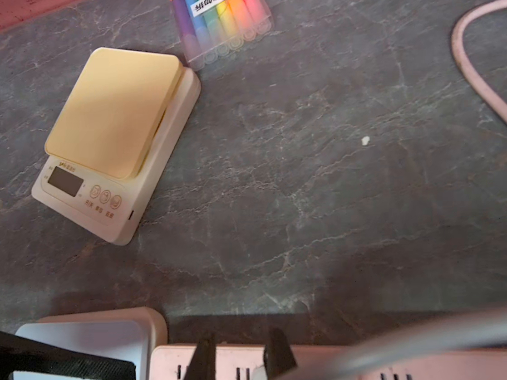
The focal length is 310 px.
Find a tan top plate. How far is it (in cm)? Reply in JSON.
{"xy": [110, 116], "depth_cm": 30.0}
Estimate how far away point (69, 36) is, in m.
0.43
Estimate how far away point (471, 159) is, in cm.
21.2
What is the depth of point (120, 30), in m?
0.40
